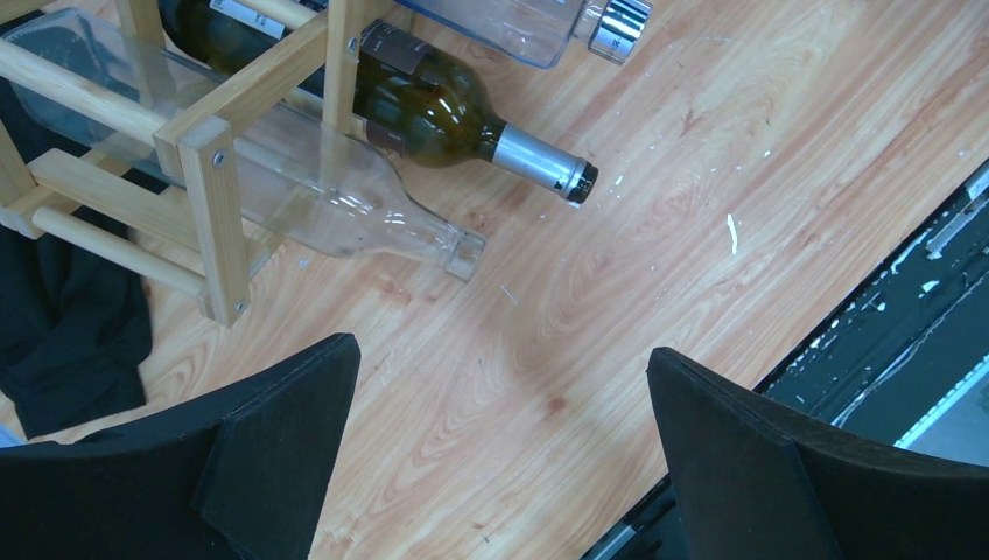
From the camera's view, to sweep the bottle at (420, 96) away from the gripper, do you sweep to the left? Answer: yes
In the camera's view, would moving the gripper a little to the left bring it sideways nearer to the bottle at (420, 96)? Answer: yes
